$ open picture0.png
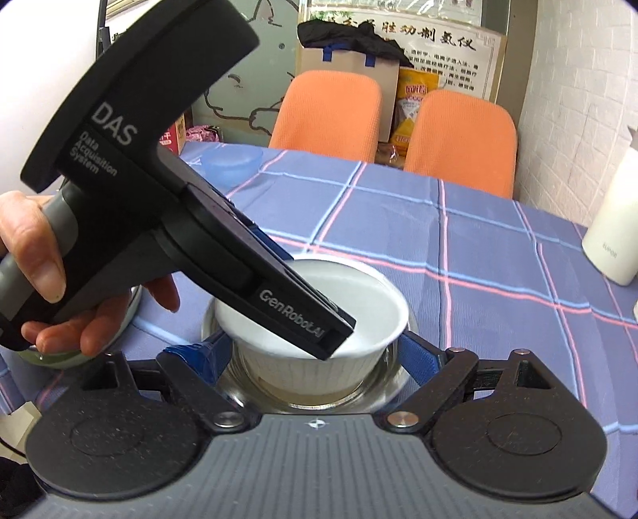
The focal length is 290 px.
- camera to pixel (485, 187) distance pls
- 32.2 inches
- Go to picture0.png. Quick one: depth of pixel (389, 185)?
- 18.5 inches
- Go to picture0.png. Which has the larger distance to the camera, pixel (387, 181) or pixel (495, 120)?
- pixel (495, 120)
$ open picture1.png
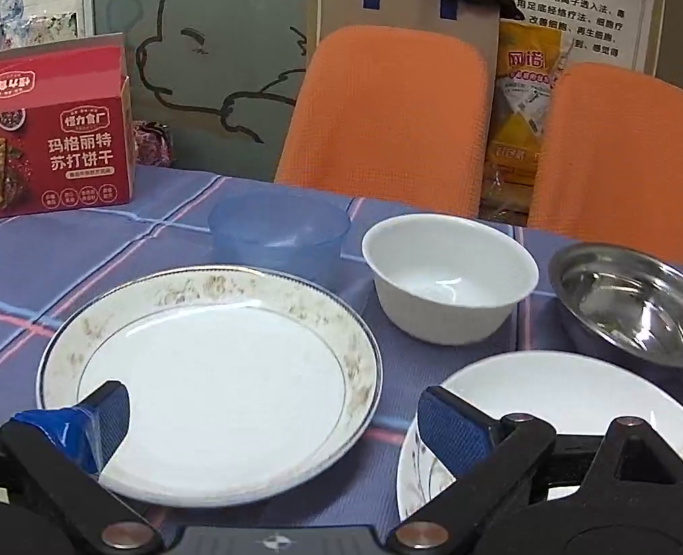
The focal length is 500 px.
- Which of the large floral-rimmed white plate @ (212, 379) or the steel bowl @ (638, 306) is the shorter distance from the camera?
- the large floral-rimmed white plate
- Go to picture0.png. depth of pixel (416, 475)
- 1.6 inches
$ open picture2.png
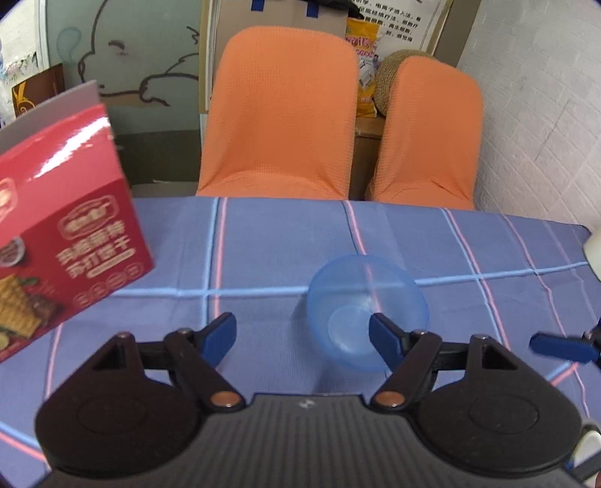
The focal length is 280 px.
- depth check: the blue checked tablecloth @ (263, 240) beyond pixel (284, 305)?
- yep
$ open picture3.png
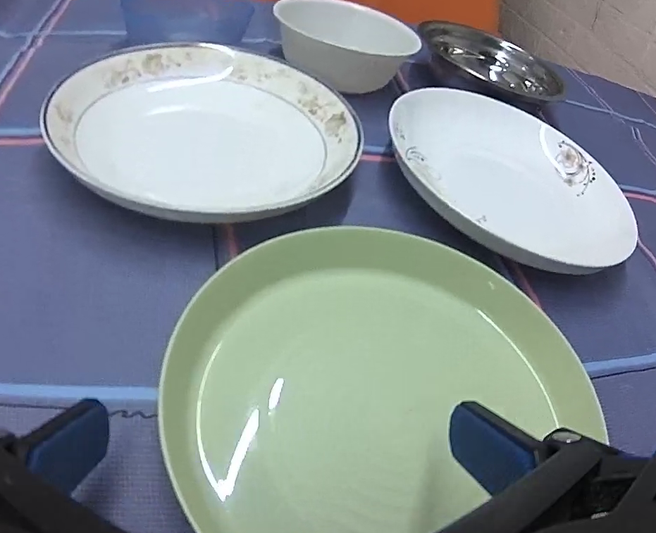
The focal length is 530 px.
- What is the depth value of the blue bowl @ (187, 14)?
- 13.9 inches
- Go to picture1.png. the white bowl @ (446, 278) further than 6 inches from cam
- yep
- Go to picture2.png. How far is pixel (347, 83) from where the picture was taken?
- 22.5 inches
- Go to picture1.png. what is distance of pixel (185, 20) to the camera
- 53.4 inches
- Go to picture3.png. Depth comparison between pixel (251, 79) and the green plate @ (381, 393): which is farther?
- pixel (251, 79)
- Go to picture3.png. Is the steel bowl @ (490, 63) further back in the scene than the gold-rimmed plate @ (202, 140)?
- yep
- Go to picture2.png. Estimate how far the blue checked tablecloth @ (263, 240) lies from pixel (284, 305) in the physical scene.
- 2.9 inches
